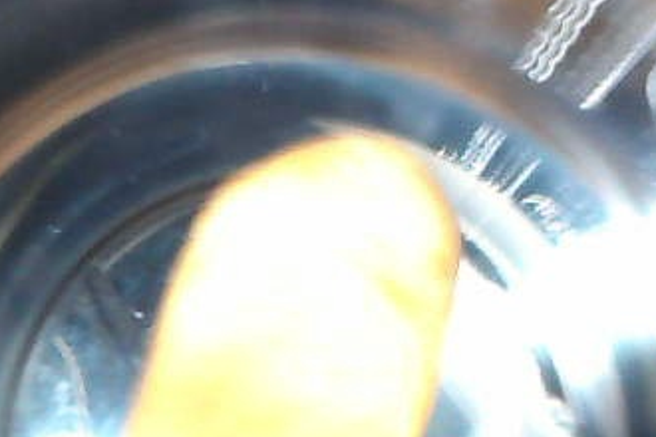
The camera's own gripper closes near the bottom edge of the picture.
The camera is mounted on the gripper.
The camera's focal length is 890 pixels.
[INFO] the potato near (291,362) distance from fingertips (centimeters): 1.9
